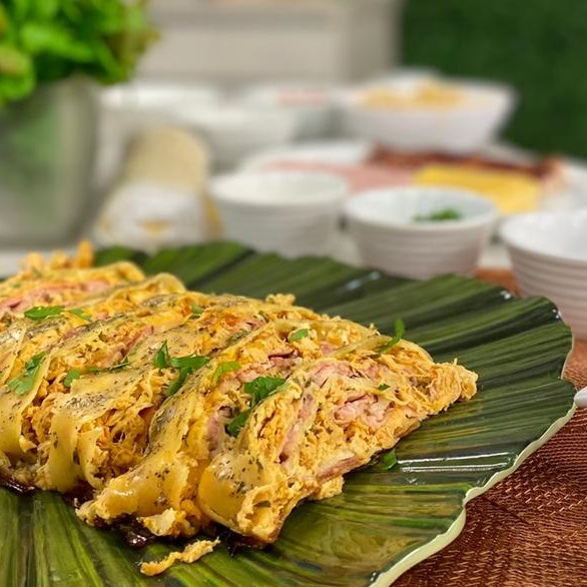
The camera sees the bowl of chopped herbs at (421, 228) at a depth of 90.8cm.
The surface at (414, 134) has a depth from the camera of 128.3cm.
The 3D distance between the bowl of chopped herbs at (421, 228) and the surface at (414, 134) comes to 38.9cm.
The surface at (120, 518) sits 66.8cm from the camera.
